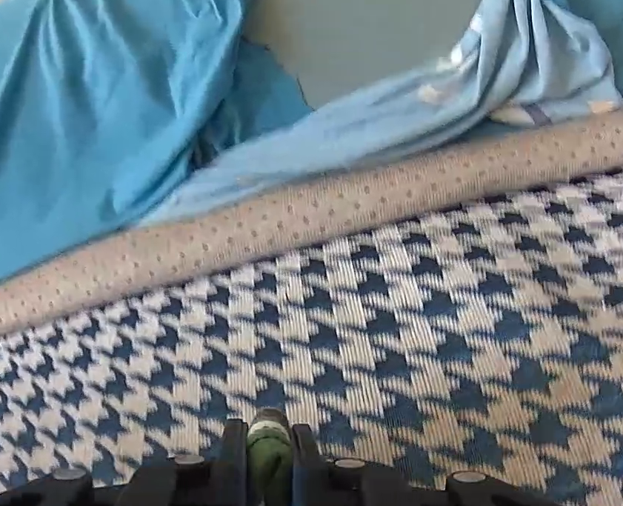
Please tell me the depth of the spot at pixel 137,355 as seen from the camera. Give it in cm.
25

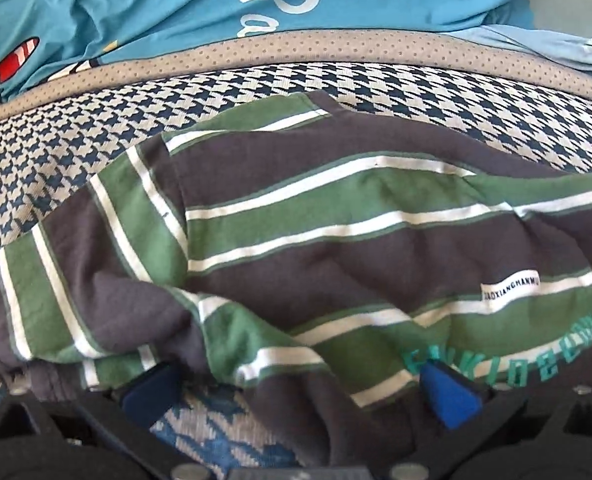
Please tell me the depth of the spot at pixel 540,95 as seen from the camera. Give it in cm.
27

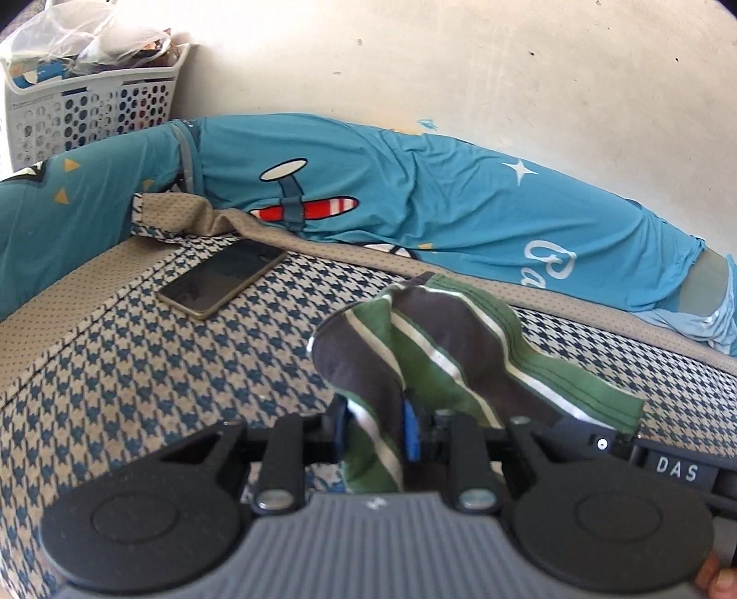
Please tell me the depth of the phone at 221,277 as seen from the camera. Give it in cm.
36

